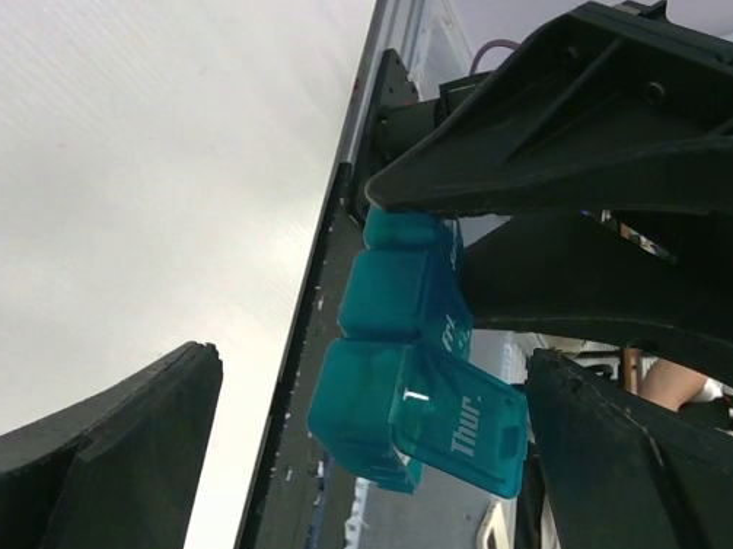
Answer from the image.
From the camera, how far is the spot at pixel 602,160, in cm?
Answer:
I'd say 13.6 cm.
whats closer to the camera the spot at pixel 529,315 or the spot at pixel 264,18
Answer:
The spot at pixel 529,315.
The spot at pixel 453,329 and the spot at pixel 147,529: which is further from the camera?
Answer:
The spot at pixel 453,329 sits farther back.
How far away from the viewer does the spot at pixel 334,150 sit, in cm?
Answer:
It's roughly 48.1 cm from the lens.
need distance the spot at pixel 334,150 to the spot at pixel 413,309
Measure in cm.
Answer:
Best guess: 36.0 cm.
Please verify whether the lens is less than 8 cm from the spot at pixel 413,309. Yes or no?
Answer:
no
